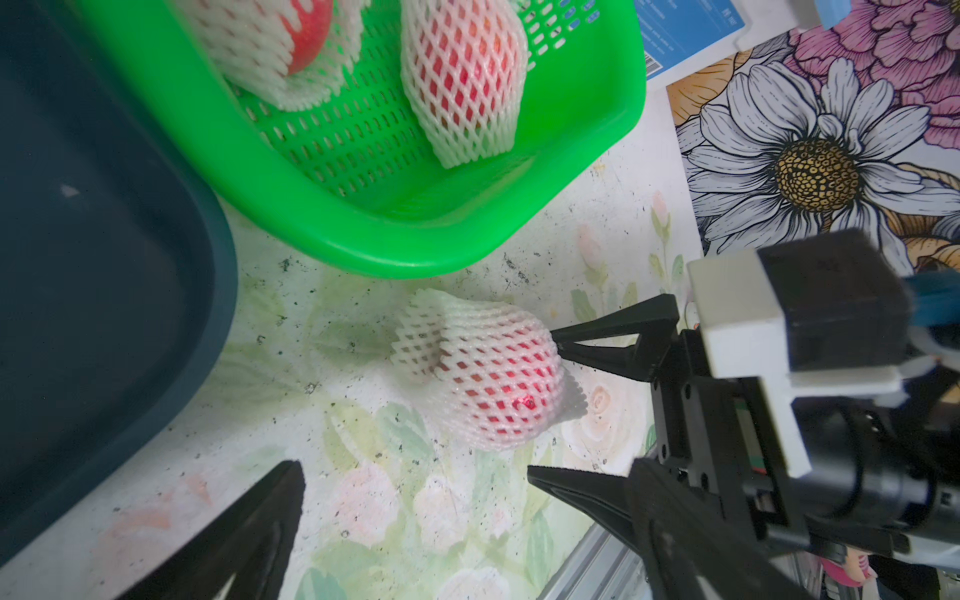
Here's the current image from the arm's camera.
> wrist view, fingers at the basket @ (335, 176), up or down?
up
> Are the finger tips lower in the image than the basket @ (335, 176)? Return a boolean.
true
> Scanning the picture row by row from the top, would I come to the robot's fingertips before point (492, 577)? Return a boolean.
true
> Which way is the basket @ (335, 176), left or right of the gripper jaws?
left
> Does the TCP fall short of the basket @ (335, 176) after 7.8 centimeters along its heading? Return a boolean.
true
